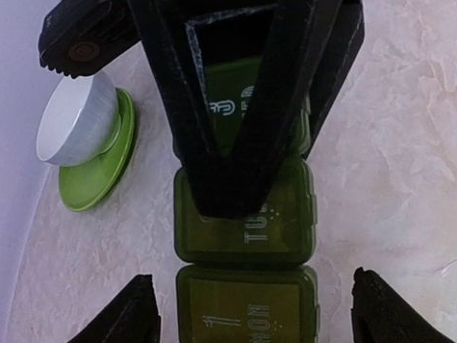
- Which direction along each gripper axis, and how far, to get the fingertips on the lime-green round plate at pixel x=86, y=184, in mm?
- Left by 186 mm, down by 131 mm, forward by 223 mm
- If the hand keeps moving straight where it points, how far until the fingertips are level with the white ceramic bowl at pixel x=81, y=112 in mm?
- 202 mm
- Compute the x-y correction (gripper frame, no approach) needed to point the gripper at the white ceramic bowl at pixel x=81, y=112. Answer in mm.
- Left by 157 mm, down by 32 mm
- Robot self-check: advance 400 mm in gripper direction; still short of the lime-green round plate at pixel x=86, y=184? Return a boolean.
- False
